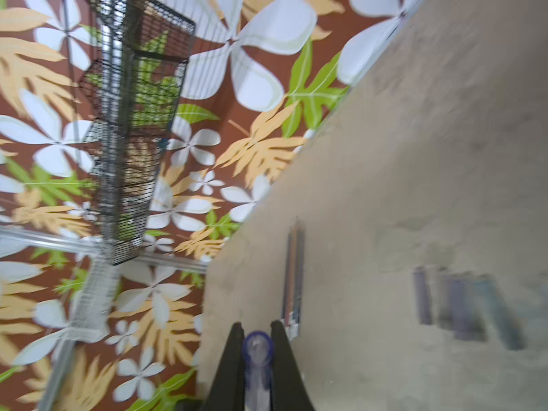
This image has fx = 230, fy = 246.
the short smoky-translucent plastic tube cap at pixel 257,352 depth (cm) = 7.3
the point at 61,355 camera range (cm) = 62.7
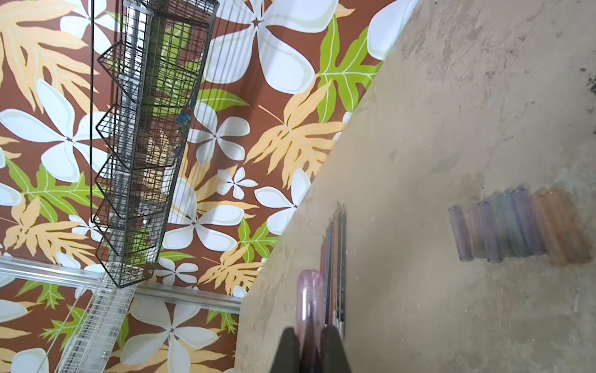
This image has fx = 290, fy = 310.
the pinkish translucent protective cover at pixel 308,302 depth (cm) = 9.4
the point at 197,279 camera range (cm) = 94.2
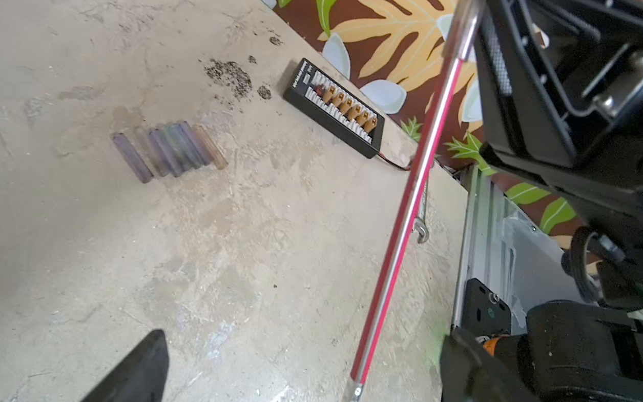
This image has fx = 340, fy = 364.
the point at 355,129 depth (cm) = 44.2
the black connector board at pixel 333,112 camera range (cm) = 43.2
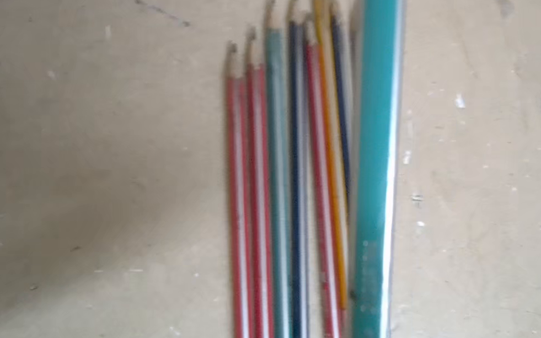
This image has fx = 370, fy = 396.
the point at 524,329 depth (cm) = 20.2
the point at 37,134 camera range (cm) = 16.6
